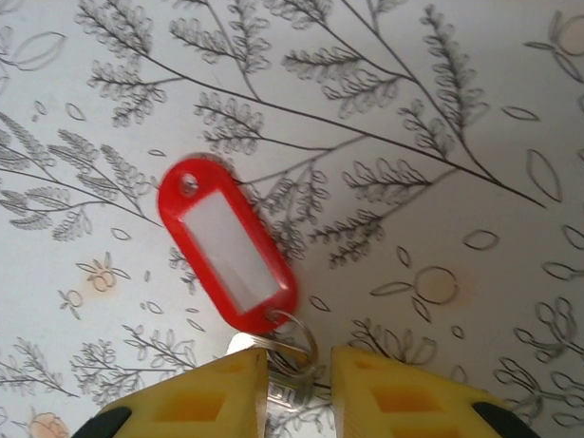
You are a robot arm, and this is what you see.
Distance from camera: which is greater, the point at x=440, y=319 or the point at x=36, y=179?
It would be the point at x=36, y=179.
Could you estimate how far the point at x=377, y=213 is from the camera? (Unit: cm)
8.4 cm from the camera.
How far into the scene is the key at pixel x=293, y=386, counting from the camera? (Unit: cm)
Close to 9.7 cm.
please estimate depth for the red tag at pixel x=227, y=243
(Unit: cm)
Around 9.6 cm.
